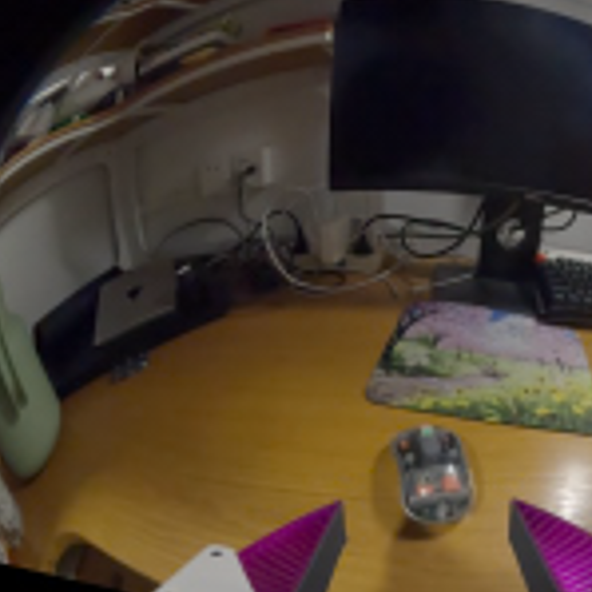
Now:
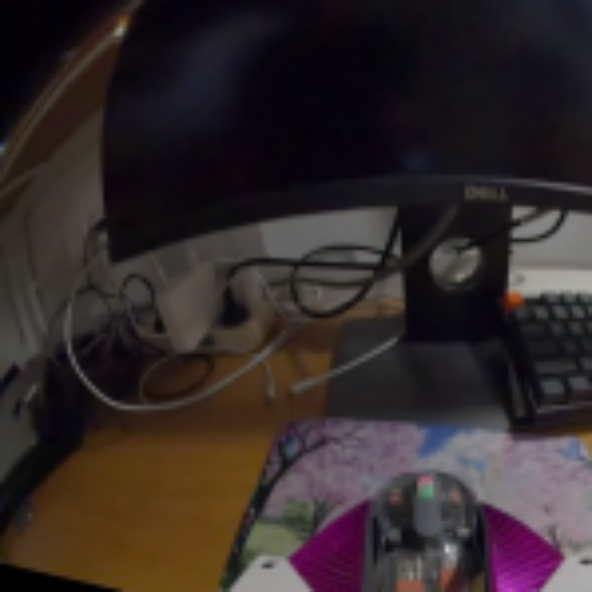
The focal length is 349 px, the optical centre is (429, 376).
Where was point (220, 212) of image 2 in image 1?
[413, 182]
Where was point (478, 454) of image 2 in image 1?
[519, 326]
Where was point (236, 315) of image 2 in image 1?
[363, 250]
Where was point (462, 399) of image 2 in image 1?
[510, 304]
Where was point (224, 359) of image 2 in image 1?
[353, 275]
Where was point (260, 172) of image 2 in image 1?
[437, 169]
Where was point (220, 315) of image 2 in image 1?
[351, 248]
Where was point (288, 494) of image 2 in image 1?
[417, 330]
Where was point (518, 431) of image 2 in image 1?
[540, 321]
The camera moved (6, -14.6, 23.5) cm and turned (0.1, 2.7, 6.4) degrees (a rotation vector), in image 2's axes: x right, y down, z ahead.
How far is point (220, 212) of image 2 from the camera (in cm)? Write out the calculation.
Same point in image 1: (413, 182)
Lens distortion: too large to triangulate
Depth by eye ≈ 16.8 cm
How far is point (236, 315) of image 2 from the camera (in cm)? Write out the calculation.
Same point in image 1: (363, 250)
Lens distortion: too large to triangulate
Depth by eye ≈ 37.7 cm
